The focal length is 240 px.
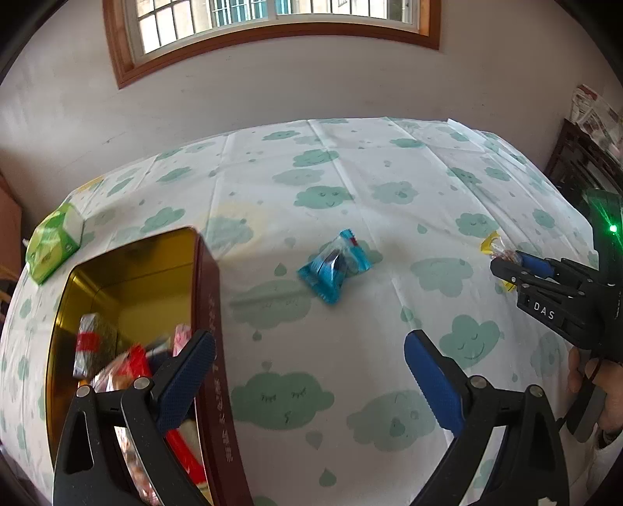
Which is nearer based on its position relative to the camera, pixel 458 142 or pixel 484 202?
pixel 484 202

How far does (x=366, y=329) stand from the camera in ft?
0.574

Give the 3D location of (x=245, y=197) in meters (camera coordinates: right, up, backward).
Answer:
(-0.079, 0.082, -0.279)

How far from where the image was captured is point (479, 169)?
0.320 metres

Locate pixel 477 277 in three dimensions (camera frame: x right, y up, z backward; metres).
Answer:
(0.165, -0.013, -0.194)

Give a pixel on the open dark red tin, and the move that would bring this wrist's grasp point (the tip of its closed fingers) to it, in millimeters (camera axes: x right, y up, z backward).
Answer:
(206, 311), offset (-72, 2, -23)

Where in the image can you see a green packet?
[54,241]

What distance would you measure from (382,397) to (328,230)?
162mm

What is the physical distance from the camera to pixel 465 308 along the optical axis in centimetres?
17.6

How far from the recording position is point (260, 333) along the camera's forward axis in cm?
17.7

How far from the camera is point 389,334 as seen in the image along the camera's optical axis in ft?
0.560

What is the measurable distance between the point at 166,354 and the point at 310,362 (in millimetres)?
110

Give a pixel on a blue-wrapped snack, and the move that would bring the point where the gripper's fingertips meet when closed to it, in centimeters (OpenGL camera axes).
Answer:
(334, 268), offset (1.9, 3.2, -5.1)

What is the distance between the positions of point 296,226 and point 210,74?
101.6 cm

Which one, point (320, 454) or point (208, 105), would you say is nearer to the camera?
point (320, 454)

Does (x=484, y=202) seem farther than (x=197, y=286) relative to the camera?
Yes

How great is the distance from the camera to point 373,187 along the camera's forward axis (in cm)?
28.0

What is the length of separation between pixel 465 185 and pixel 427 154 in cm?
9.2

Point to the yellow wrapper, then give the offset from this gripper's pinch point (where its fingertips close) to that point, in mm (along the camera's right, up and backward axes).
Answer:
(489, 245), offset (184, 55, -64)

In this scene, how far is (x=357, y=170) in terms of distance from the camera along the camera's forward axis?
0.305 m

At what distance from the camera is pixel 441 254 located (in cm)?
21.3
